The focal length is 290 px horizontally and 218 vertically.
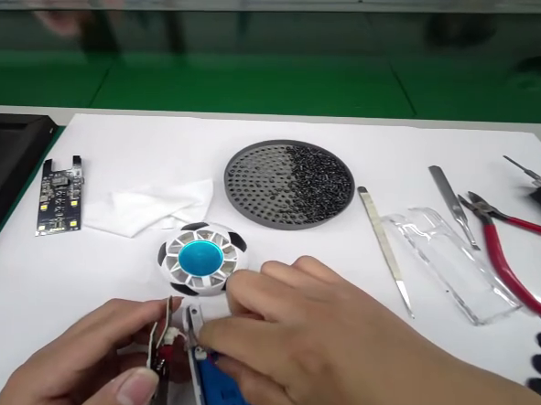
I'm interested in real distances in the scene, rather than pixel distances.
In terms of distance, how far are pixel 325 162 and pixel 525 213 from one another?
182 millimetres

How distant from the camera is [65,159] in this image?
25.4 centimetres

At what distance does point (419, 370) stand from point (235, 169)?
0.204 m

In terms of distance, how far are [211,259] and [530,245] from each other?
26.9 centimetres

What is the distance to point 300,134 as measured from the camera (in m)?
0.311

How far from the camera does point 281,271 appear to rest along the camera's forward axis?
18.8 cm

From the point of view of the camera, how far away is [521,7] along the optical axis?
1.035 m

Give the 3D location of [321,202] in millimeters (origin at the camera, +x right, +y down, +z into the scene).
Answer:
(42, -2, 266)

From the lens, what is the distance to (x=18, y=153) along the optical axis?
0.757 ft

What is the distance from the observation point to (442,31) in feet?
4.189

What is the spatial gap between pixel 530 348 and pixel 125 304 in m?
0.274

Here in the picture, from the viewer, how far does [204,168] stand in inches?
10.76

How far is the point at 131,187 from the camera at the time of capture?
0.252 metres

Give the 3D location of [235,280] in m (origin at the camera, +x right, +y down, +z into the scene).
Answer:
(-0.022, 0.058, 0.174)

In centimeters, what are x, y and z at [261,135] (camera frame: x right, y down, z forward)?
(-1.0, -9.7, 30.3)

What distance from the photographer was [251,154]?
285 millimetres
